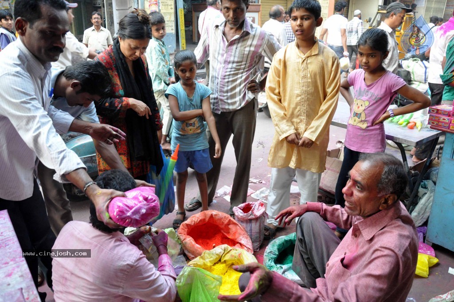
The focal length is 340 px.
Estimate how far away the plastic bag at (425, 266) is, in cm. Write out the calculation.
Opposite edges: (429, 255), (423, 277)
Physical size ≈ 19.8 cm
Size in pixels = √((429 − 423)² + (277 − 255)²) = 23 px
Distance from the camera = focal length × physical size ÷ size in pixels = 340 × 19.8 ÷ 23 = 292.7 cm
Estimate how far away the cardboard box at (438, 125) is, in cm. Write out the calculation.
Opposite edges: (428, 122), (449, 126)
Physical size ≈ 18.6 cm
Size in pixels = √((449 − 428)² + (126 − 122)²) = 21 px
Distance from the camera = focal length × physical size ÷ size in pixels = 340 × 18.6 ÷ 21 = 301.1 cm
